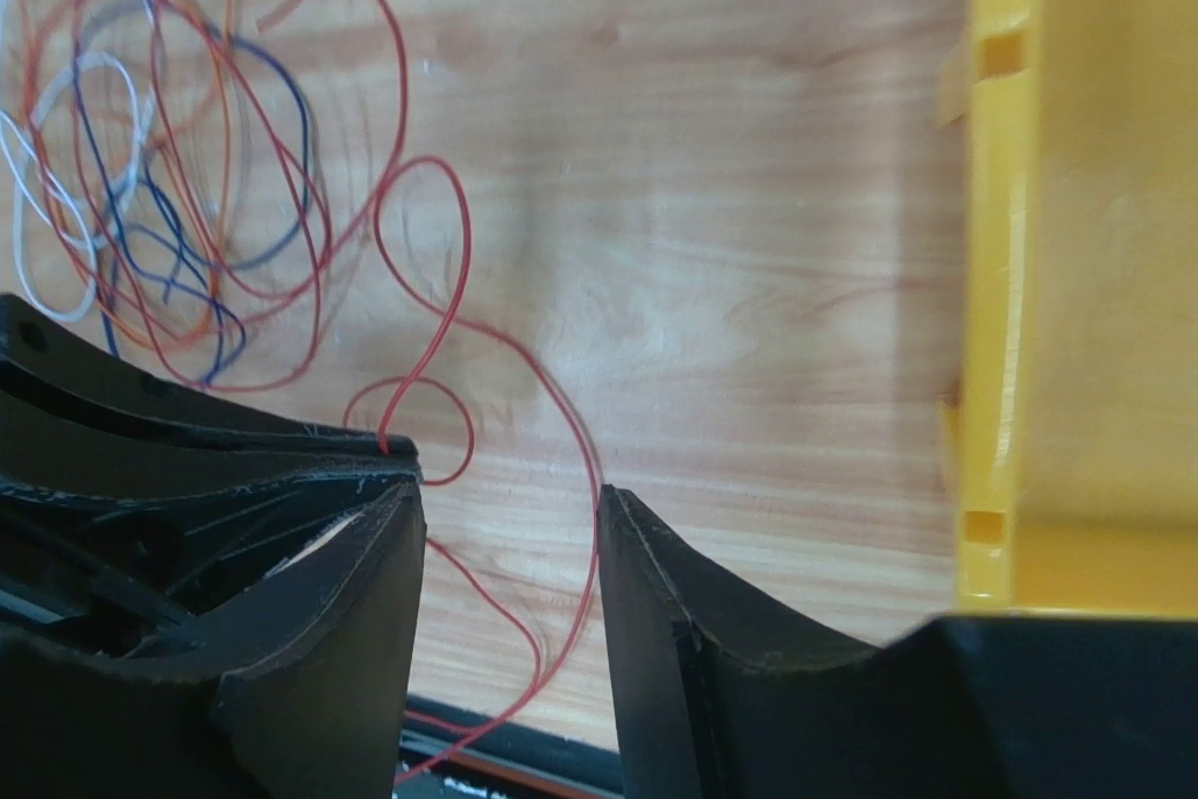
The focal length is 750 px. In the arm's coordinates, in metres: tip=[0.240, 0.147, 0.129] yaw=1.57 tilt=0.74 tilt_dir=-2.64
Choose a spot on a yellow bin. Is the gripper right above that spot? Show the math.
Yellow bin: pixel (1106, 408)
Where the gripper would land: (651, 384)
Error right in the picture: about 0.125 m
Error up in the picture: about 0.003 m
Picture right, in the arm's axes = (cos(yaw), sin(yaw)) = (cos(1.57), sin(1.57)) = (0.001, 1.000)
Picture up, in the arm's axes = (-sin(yaw), cos(yaw)) = (-1.000, 0.001)
Move = error right * picture right + error up * picture up = 0.125 * (0.001, 1.000) + 0.003 * (-1.000, 0.001) = (-0.003, 0.125) m
New position = tip + move = (0.240, 0.147) + (-0.003, 0.125) = (0.237, 0.272) m
Length of the move = sqrt((-0.003)^2 + 0.125^2) = 0.125 m
Lined up (within 0.02 m)? 0.125 >= 0.02, so no
